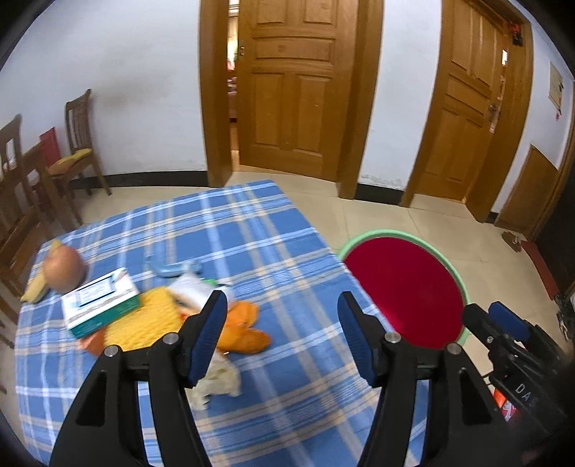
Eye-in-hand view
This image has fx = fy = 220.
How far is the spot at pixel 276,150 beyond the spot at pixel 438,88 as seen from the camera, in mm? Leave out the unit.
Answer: 707
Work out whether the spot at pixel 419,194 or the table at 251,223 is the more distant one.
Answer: spot at pixel 419,194
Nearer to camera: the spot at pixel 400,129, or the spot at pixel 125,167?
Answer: spot at pixel 400,129
